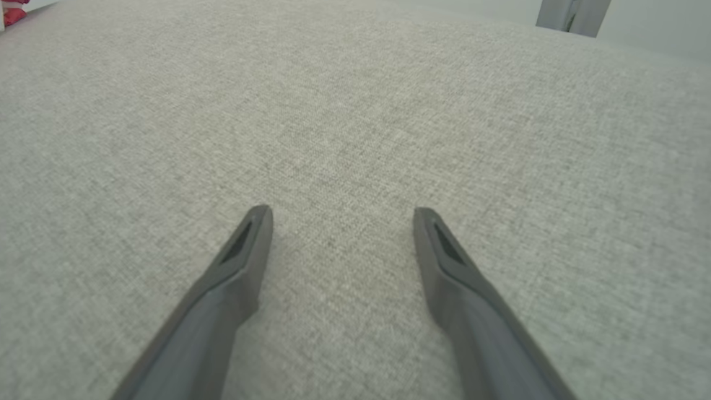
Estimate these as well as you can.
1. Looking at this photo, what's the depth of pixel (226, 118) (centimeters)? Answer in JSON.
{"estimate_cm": 15.4}
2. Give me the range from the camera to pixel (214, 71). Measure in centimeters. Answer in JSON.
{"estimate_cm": 18.6}
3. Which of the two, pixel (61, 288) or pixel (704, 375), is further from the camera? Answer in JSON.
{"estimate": "pixel (61, 288)"}
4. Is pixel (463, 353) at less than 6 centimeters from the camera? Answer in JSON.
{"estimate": false}
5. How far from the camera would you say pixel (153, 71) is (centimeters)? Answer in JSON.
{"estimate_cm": 19.1}
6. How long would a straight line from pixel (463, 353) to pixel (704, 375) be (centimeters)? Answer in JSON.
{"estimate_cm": 5.4}
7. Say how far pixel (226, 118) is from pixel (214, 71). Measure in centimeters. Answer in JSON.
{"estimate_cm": 5.0}
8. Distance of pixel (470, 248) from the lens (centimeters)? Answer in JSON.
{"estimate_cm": 10.3}
